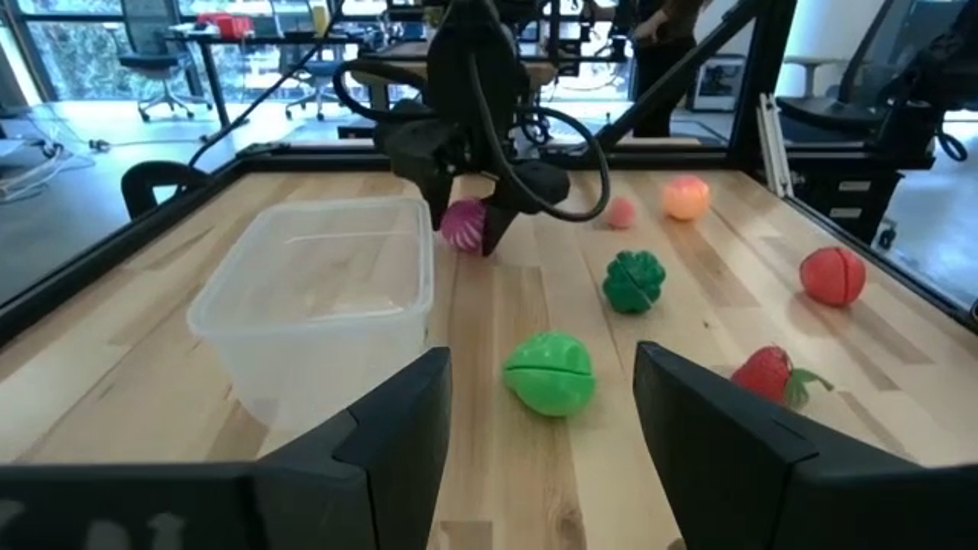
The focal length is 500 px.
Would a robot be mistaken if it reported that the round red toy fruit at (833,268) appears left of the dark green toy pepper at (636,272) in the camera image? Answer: Yes
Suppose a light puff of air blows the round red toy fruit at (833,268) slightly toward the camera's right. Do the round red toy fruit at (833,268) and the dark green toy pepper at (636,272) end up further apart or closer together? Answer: Further apart
